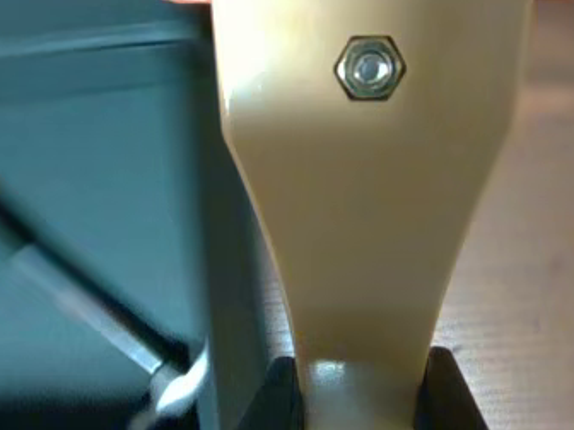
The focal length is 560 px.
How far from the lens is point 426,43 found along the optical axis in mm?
62

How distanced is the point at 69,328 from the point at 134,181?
0.078 meters

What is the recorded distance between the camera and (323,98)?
6.6cm

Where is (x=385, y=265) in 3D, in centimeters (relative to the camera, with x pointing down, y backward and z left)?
(0.7, -7.4, -1.3)

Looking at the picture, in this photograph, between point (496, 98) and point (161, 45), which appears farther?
point (161, 45)

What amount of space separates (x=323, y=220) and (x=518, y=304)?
0.199 meters

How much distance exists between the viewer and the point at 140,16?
164mm

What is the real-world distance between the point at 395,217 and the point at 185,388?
214mm

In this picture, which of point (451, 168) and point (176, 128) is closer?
point (451, 168)

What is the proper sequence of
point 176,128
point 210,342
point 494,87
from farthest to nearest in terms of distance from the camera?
point 176,128, point 210,342, point 494,87

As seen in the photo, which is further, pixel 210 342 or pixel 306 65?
pixel 210 342

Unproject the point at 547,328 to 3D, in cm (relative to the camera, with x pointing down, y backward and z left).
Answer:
(5.0, -24.0, -11.5)

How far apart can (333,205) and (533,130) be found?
0.625ft

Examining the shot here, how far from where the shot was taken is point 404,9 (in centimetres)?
6.2

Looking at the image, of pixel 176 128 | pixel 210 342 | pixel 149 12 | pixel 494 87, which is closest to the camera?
pixel 494 87

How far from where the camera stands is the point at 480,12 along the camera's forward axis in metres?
0.060

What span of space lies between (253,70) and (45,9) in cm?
13.5

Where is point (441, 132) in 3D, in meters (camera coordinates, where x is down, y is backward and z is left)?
(-0.010, -0.066, -0.019)

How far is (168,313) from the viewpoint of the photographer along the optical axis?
0.259 m

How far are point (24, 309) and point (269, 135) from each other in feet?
0.790

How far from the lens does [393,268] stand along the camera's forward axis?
74mm

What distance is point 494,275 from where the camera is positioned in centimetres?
24.0

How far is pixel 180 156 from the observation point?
0.248 meters
